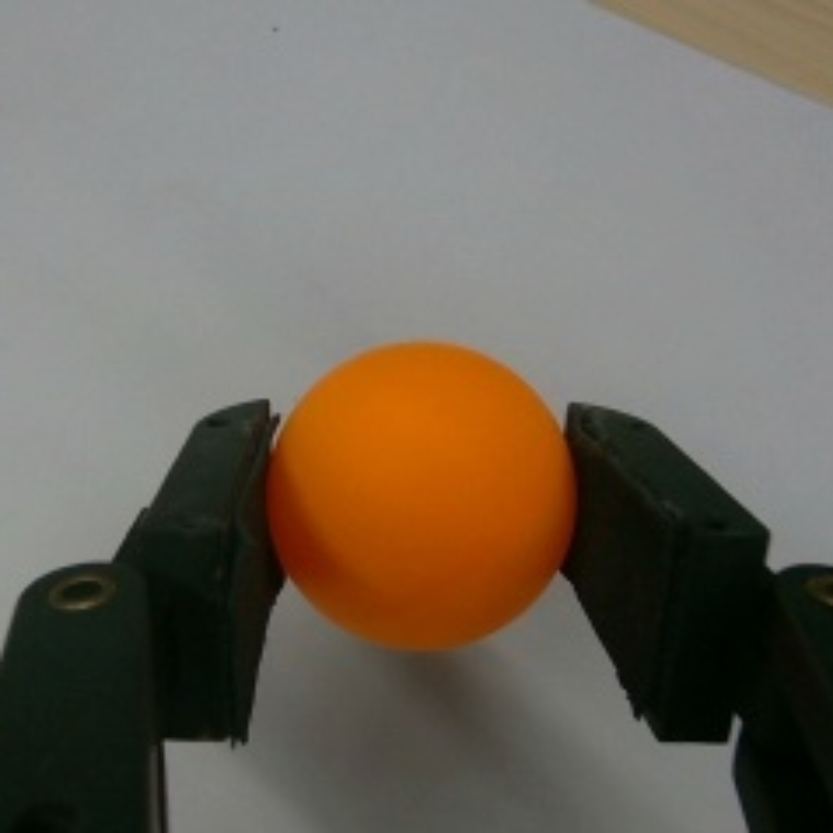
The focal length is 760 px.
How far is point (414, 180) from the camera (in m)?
0.192
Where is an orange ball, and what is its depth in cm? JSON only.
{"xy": [421, 467], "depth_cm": 7.5}
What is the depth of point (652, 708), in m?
0.074
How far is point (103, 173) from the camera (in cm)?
19.1
